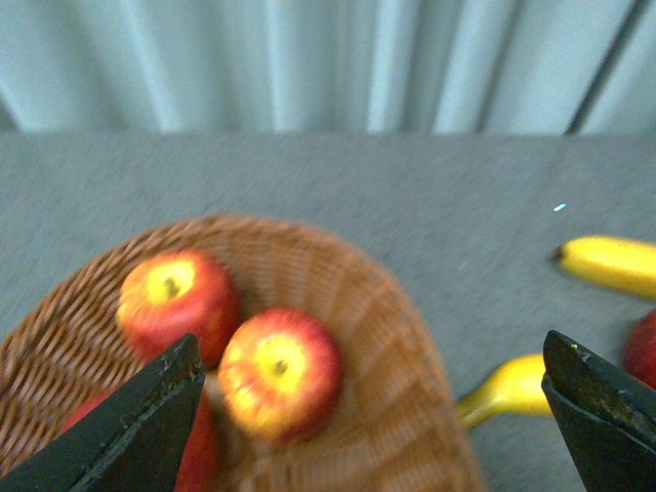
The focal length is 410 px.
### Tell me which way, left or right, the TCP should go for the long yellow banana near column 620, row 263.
Right

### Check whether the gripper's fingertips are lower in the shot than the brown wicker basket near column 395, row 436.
No

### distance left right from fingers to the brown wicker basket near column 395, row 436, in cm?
2.8 centimetres to the right

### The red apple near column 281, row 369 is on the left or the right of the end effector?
Left

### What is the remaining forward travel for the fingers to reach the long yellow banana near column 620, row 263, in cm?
18.8 centimetres

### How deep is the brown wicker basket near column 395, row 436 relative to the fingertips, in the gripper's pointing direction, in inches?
2.5 inches

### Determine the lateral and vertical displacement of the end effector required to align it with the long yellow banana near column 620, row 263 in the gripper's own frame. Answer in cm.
21.7 centimetres to the right and 9.5 centimetres down

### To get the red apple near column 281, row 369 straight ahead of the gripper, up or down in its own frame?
Down

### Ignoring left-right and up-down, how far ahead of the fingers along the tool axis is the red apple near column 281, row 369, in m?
0.072 metres

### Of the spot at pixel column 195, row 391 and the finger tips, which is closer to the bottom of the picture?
The spot at pixel column 195, row 391

